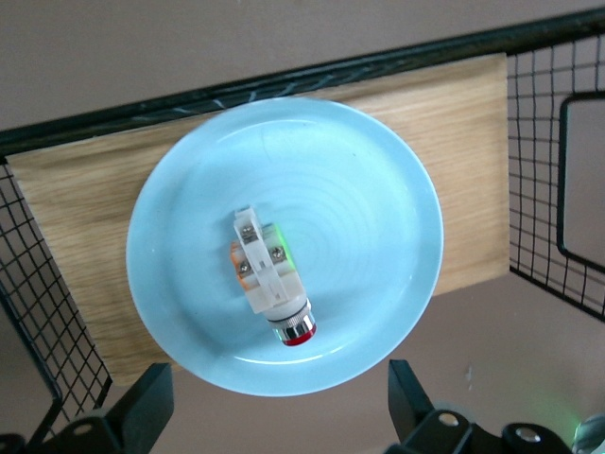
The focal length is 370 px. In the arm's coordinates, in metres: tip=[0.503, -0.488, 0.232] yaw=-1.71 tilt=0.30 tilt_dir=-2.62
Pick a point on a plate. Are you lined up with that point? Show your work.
Plate: pixel (354, 218)
Going straight down, the gripper lands at: (272, 318)
Error right in the image ≈ 0.058 m
Error up in the image ≈ 0.045 m
Image right, in the arm's axes = (cos(yaw), sin(yaw)) = (cos(-1.71), sin(-1.71)) = (-0.139, -0.990)
Image up, in the arm's axes = (-sin(yaw), cos(yaw)) = (0.990, -0.139)
Move = error right × image right + error up × image up = 0.058 × (-0.139, -0.990) + 0.045 × (0.990, -0.139) = (0.036, -0.064) m
Target = tip + move = (0.503, -0.488) + (0.036, -0.064) = (0.539, -0.552) m
Length of the move = √(0.036² + (-0.064)²) = 0.073 m
Lined up (within 0.02 m)? 0.073 ≥ 0.02, so no
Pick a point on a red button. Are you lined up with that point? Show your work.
Red button: pixel (271, 277)
Going straight down, the gripper lands at: (272, 318)
Error right in the image ≈ 0.000 m
Error up in the image ≈ 0.027 m
Image right, in the arm's axes = (cos(yaw), sin(yaw)) = (cos(-1.71), sin(-1.71)) = (-0.139, -0.990)
Image up, in the arm's axes = (-sin(yaw), cos(yaw)) = (0.990, -0.139)
Move = error right × image right + error up × image up = 0.000 × (-0.139, -0.990) + 0.027 × (0.990, -0.139) = (0.027, -0.004) m
Target = tip + move = (0.503, -0.488) + (0.027, -0.004) = (0.530, -0.492) m
Length of the move = √(0.027² + (-0.004)²) = 0.027 m
Lined up (within 0.02 m)? 0.027 ≥ 0.02, so no
